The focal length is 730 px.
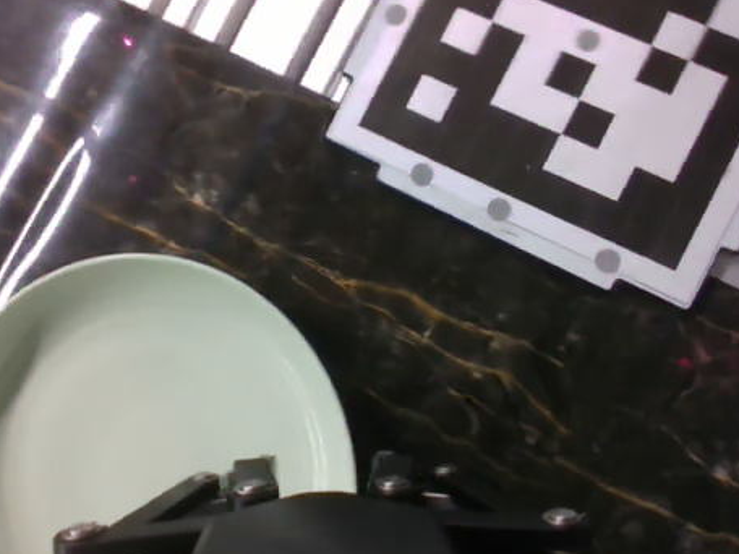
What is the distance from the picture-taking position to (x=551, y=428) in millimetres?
315

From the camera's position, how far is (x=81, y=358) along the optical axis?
0.341 metres

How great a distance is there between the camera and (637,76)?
0.319 meters

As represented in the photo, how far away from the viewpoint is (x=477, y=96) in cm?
32.7

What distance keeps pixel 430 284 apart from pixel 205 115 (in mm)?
135

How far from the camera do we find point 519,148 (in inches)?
12.70

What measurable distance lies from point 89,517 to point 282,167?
185 millimetres

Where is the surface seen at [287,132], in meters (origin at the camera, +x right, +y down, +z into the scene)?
(-0.039, -0.068, 0.343)

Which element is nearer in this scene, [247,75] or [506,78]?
[506,78]

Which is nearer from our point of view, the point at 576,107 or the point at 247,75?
the point at 576,107

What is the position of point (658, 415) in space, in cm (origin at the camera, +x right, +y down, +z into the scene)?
(11.9, 5.7, 31.0)

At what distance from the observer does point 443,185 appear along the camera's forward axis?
326 mm

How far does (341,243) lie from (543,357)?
10.2cm

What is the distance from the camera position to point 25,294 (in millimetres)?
322

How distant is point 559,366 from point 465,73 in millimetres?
135

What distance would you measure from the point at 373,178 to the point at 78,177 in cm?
14.7

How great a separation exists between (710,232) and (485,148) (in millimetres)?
98

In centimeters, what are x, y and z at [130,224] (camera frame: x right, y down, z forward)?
(-11.6, -2.5, 34.9)

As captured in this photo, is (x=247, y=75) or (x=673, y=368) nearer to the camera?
(x=673, y=368)

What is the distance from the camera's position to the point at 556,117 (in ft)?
1.056

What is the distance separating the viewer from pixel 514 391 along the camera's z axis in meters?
0.319
